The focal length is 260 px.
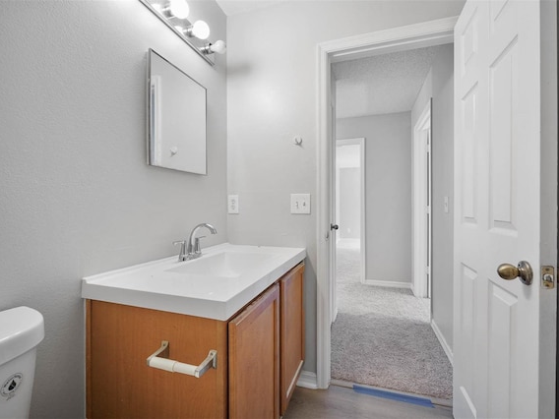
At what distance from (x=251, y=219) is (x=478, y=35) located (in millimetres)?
1438

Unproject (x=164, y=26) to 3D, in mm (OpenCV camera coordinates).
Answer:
(-542, -872, 1252)

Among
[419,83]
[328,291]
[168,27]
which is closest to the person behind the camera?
[168,27]

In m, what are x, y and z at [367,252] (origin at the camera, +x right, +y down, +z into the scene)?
(1.21, 0.59, 3.49)

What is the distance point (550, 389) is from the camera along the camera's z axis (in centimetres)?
66

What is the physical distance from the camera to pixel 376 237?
11.3ft

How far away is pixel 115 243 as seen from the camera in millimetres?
1029

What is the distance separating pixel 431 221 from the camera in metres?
2.30

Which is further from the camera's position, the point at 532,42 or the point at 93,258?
the point at 93,258

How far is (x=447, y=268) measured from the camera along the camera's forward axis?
1.84m

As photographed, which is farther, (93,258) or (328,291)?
(328,291)

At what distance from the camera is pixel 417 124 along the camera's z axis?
2.86 metres

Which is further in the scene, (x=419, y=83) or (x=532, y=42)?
(x=419, y=83)

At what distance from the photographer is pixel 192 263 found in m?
1.25

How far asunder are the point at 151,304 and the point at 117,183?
0.52m

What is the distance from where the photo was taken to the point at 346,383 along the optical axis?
1.56 m

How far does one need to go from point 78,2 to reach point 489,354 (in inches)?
76.5

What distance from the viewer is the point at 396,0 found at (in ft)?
4.55

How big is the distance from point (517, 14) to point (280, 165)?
3.80 ft

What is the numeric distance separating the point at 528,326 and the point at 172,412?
1071mm

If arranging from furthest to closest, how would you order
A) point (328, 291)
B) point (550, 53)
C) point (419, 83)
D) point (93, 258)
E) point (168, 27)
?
1. point (419, 83)
2. point (328, 291)
3. point (168, 27)
4. point (93, 258)
5. point (550, 53)

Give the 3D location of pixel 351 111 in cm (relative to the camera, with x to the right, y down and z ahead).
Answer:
(97, -130, 339)

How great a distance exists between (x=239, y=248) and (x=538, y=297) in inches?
53.2
